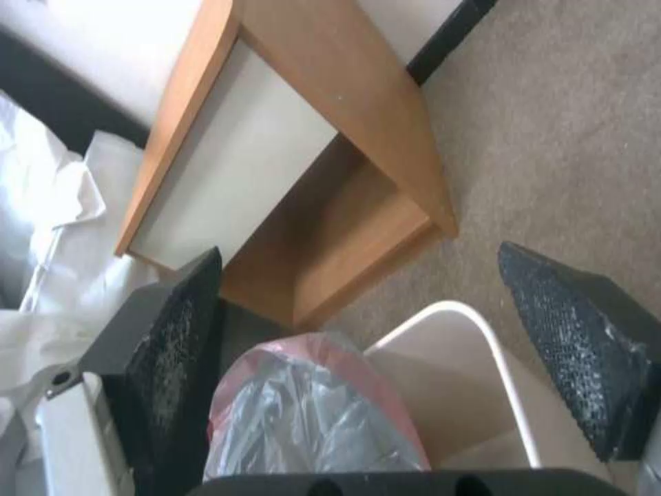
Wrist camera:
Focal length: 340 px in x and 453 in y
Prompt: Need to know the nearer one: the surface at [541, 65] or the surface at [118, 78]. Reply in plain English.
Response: The closer one is the surface at [541, 65].

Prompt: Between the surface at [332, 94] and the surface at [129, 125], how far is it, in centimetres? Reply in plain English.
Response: Straight line: 58 cm.

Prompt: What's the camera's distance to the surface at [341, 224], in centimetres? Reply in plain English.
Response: Depth: 77 cm.

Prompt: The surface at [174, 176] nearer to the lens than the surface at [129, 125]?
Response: Yes.

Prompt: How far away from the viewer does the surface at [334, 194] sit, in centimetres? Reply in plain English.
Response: About 82 cm.

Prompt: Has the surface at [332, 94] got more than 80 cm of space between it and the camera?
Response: No.

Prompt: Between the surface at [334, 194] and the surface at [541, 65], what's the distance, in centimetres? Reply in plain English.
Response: It's about 46 cm.

